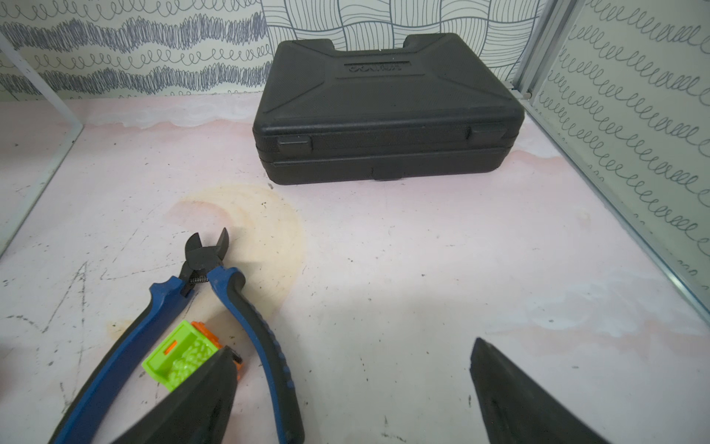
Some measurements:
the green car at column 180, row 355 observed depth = 130 mm
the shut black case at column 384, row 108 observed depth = 210 mm
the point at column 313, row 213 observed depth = 225 mm
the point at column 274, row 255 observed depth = 199 mm
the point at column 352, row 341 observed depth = 159 mm
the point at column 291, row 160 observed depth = 220 mm
